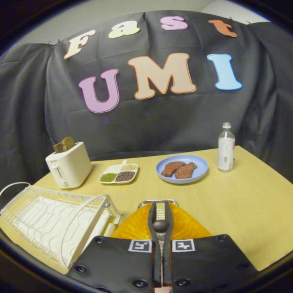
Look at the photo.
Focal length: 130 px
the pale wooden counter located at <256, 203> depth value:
23.3 cm
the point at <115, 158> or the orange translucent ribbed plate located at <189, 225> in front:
The orange translucent ribbed plate located at <189, 225>
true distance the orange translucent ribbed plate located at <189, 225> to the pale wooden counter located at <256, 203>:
31.5 cm
